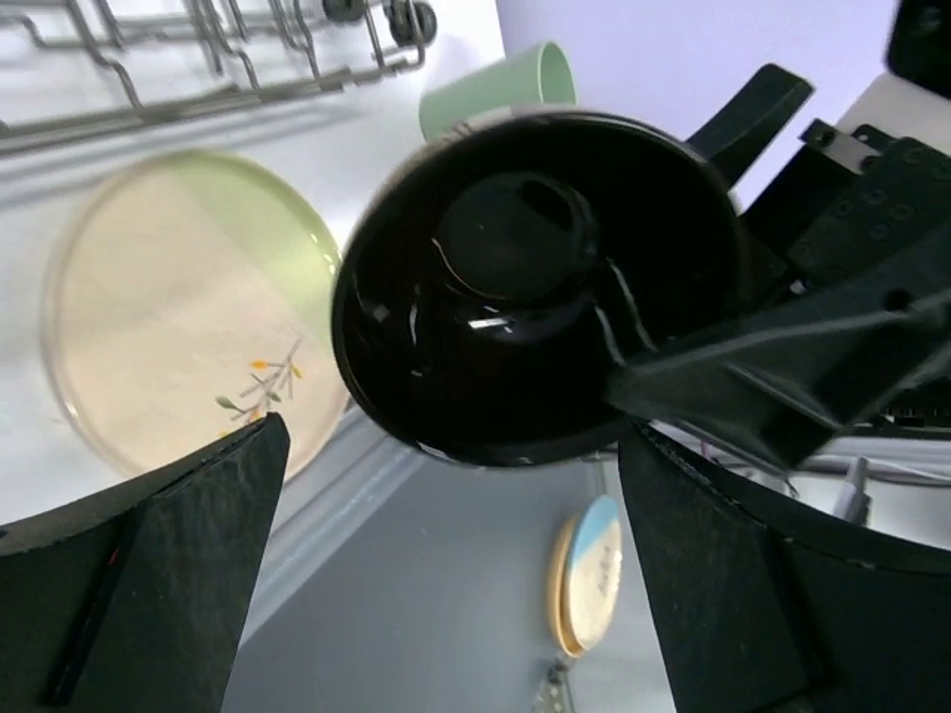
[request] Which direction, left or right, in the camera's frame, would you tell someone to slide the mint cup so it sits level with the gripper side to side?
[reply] left
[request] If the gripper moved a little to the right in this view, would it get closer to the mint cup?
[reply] yes
